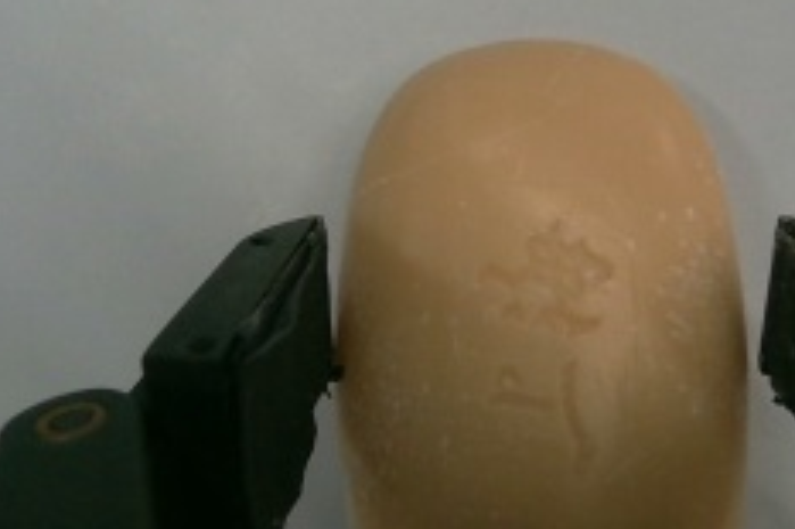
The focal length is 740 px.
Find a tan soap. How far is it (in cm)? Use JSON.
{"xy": [540, 322], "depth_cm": 7.6}
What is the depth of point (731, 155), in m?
0.129
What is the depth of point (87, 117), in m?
0.131
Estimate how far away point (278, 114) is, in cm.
13.1
